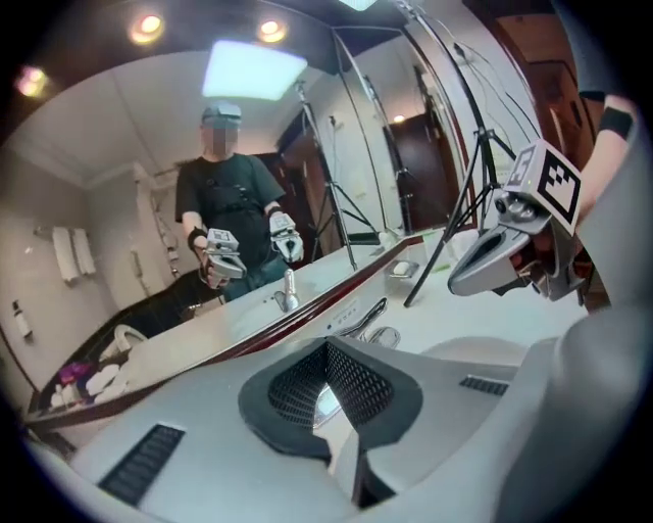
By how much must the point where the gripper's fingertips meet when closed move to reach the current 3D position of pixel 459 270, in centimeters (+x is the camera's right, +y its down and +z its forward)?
(16.4, -3.9, 4.6)

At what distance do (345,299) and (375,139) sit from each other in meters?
0.891

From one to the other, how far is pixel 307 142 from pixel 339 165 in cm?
72.3

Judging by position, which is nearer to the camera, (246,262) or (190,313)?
(246,262)

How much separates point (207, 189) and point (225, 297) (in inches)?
21.55

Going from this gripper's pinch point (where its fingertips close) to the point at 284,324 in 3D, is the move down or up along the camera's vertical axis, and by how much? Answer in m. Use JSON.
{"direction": "down", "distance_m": 0.065}

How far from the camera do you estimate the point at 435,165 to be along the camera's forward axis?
1.960 ft

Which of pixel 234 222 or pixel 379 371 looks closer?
pixel 379 371

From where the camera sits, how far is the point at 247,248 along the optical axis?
73.0 centimetres

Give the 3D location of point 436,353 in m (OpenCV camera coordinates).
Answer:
(0.221, 0.187, 0.233)

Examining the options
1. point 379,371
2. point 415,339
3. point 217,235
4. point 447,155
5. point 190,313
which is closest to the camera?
point 379,371

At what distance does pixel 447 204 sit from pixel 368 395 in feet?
2.917

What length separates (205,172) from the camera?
1.869 ft

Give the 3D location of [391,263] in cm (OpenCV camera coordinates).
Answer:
(21.2, 1.2, 45.9)

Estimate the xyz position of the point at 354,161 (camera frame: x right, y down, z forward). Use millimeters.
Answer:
(196, -622, 874)

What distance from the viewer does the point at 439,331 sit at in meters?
0.276

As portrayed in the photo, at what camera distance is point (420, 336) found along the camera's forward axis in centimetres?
28.4

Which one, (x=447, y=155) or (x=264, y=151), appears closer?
(x=447, y=155)

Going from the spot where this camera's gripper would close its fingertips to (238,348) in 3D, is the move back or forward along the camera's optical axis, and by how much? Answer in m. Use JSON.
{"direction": "forward", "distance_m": 0.103}

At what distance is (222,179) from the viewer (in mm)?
619

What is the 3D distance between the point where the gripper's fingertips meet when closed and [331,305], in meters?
0.214

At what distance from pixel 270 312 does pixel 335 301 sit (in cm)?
33.7

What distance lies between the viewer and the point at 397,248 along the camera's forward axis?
19.37 inches

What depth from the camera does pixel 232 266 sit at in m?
0.363

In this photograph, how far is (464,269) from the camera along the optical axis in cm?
15.0

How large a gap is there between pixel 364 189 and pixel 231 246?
829 millimetres

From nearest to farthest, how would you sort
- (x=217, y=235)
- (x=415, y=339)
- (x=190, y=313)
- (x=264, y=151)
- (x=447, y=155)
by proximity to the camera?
(x=415, y=339) < (x=217, y=235) < (x=447, y=155) < (x=190, y=313) < (x=264, y=151)
